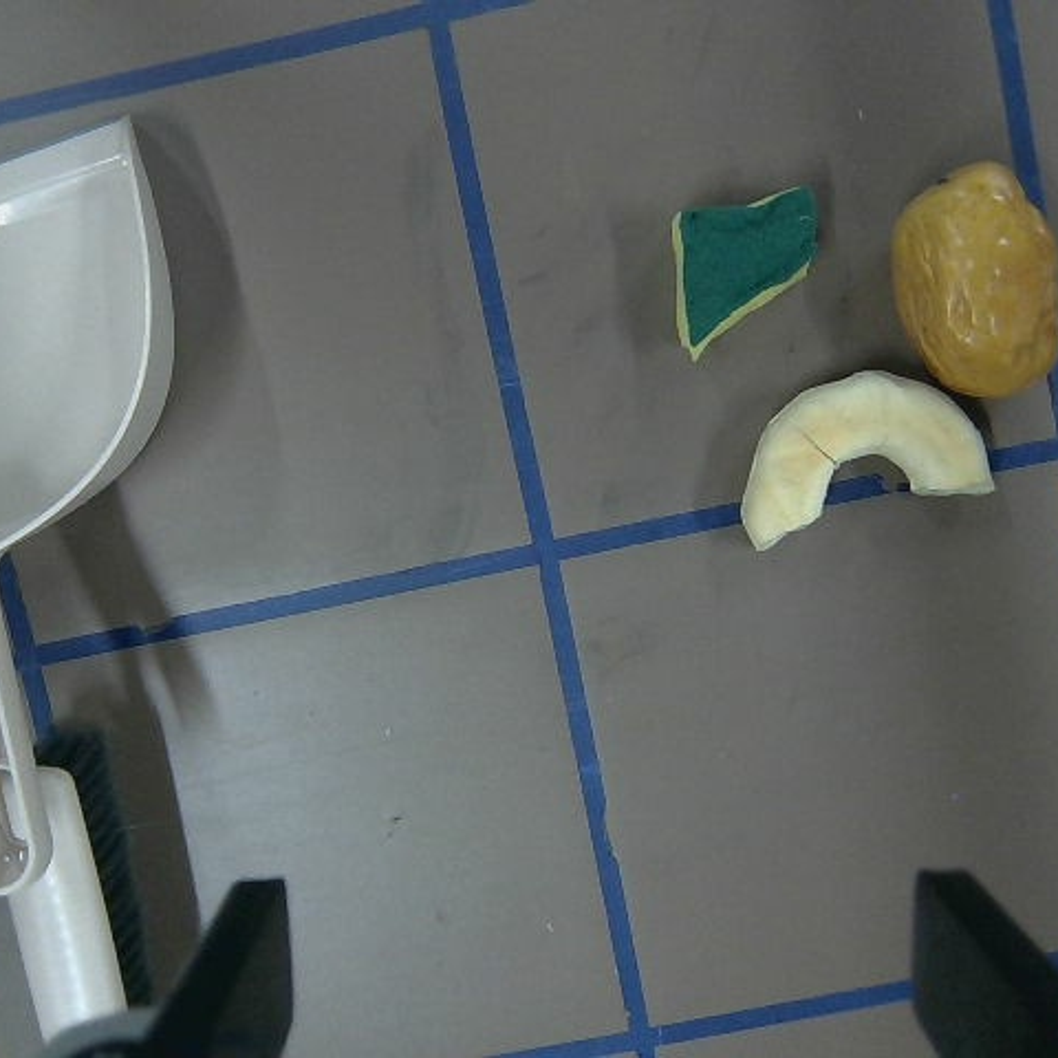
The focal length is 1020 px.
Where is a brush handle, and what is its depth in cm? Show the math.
Location: (60, 913)
Opposite edges: (13, 911), (100, 890)
Size in pixels = sqrt((100 - 13)**2 + (911 - 890)**2) = 89 px
Physical size ~ 3.7 cm
Depth = focal length * physical size / size in pixels = 1020 * 3.7 / 89 = 42.4 cm
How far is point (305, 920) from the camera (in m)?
0.482
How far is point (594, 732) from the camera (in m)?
0.470
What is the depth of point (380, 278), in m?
0.449
